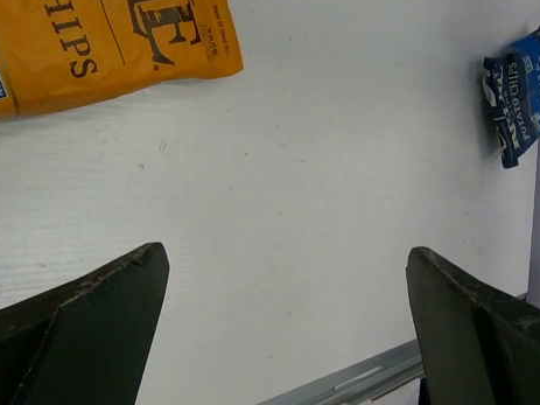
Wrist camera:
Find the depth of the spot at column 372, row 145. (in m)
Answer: 0.436 m.
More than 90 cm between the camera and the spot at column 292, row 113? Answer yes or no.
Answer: No.
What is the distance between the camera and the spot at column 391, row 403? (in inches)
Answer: 19.2 in.
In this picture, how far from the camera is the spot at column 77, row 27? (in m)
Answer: 0.225 m.
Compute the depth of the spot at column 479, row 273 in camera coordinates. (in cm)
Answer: 60.5 cm.
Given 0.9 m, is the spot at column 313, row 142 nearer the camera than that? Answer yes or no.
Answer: Yes.
